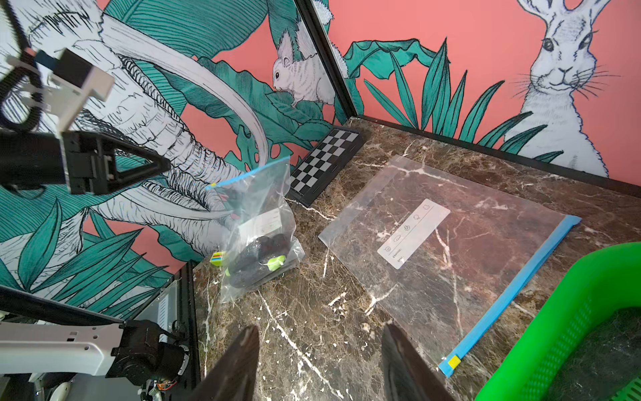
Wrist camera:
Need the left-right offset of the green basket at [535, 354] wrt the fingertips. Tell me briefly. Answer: My estimate is 18.9 cm right.
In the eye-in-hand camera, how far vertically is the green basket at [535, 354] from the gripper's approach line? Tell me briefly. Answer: The green basket at [535, 354] is 10.6 cm down.
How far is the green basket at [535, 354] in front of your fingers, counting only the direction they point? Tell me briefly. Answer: Approximately 6.0 cm.
